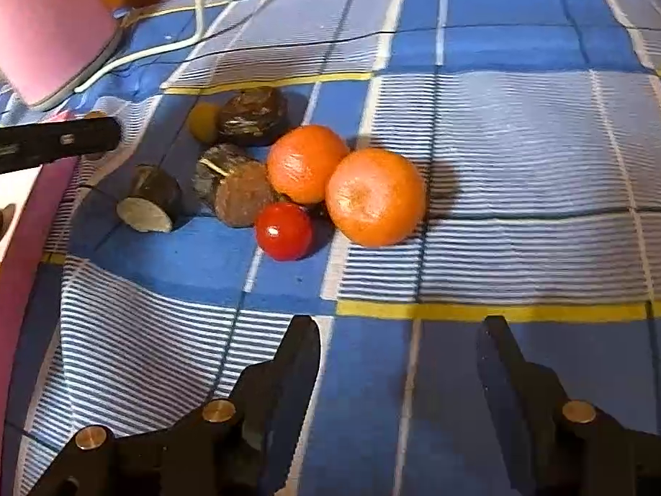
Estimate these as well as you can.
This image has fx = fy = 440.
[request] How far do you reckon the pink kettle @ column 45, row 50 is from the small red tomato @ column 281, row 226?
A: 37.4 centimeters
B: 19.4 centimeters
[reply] A
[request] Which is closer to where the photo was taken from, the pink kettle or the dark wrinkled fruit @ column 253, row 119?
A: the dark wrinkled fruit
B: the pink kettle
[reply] A
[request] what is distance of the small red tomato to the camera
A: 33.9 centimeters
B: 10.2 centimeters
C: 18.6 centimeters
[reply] C
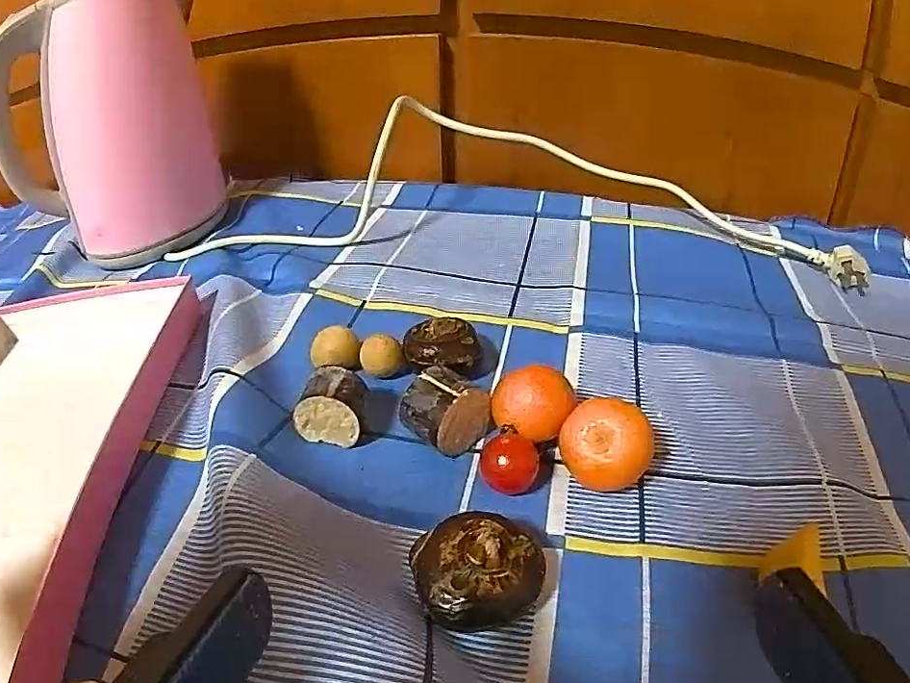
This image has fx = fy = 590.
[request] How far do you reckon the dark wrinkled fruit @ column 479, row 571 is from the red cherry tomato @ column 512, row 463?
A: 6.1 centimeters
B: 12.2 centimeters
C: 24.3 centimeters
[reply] A
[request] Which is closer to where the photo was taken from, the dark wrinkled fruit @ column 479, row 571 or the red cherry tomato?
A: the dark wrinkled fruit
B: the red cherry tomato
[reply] A
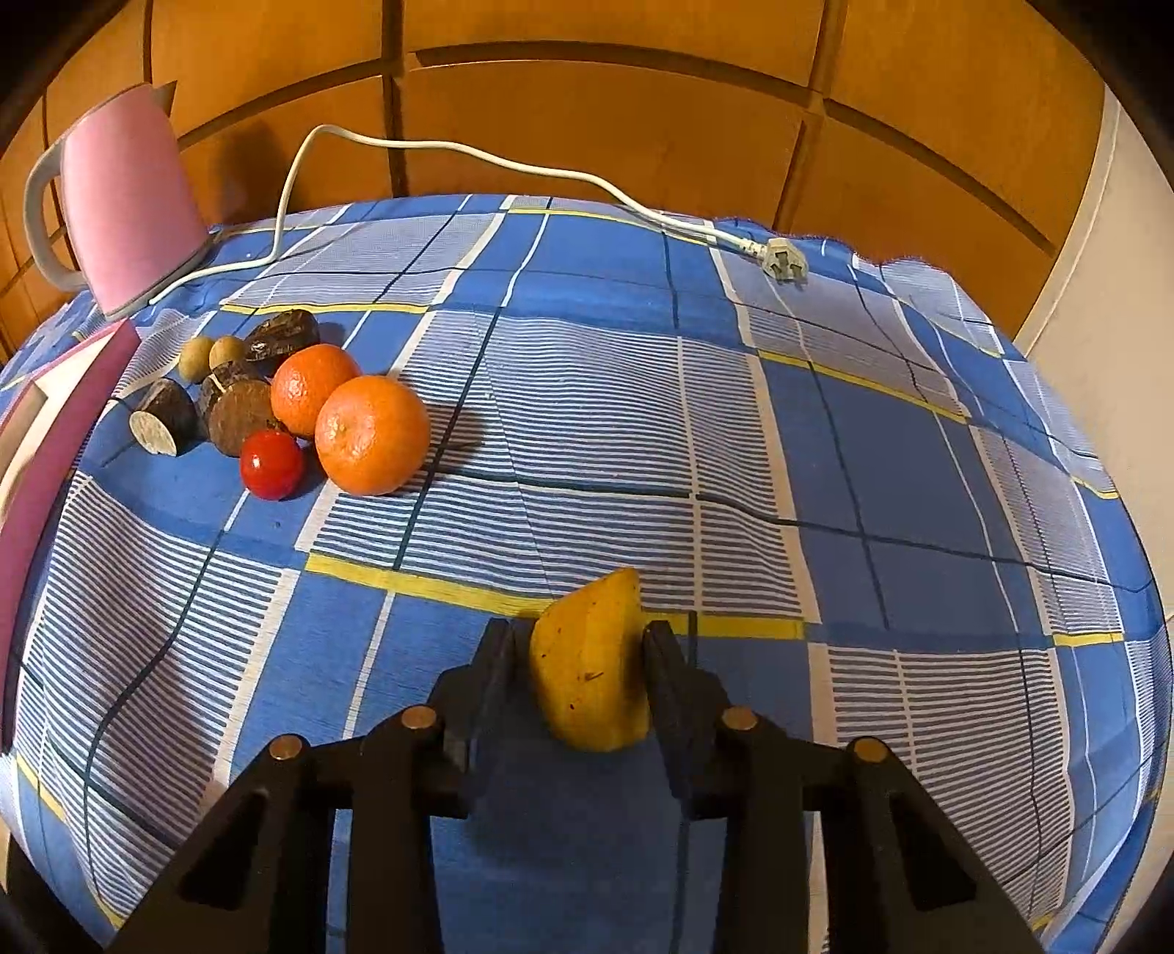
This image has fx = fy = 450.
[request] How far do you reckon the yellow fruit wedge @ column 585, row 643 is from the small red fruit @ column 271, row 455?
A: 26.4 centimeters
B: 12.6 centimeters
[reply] B
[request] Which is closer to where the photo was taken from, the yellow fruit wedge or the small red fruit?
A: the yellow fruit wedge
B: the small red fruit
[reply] A
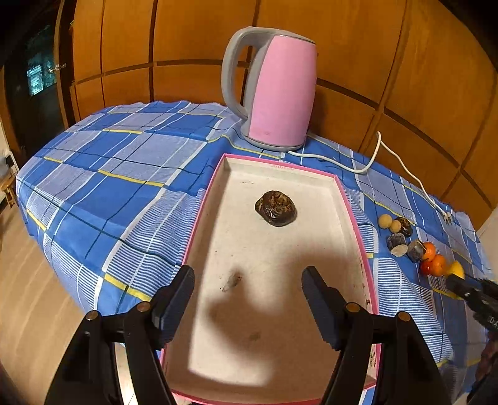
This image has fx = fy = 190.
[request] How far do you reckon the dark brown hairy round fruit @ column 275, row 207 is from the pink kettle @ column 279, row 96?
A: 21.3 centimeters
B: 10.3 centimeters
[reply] A
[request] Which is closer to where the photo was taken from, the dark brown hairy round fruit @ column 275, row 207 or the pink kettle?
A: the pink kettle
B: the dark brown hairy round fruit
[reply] B
